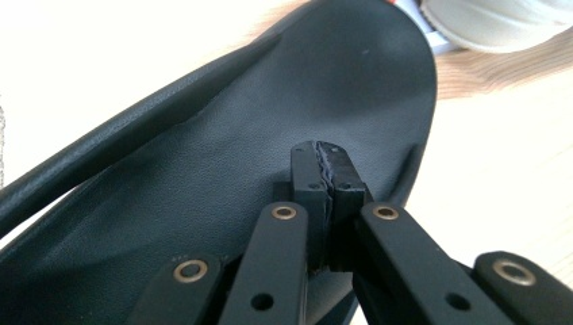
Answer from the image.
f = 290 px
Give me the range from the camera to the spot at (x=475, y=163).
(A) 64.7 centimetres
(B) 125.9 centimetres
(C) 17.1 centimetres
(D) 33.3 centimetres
(C) 17.1 centimetres
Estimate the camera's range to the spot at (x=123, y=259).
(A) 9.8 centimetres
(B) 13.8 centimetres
(A) 9.8 centimetres
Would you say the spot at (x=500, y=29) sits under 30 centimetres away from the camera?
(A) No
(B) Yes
(B) Yes
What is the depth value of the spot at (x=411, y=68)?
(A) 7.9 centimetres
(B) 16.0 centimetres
(B) 16.0 centimetres
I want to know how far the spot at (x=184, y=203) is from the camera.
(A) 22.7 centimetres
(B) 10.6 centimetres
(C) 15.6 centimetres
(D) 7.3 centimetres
(B) 10.6 centimetres
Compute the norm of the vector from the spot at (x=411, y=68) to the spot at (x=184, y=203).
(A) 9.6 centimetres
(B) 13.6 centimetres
(B) 13.6 centimetres
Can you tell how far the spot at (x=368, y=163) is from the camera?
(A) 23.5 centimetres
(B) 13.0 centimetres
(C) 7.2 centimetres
(B) 13.0 centimetres
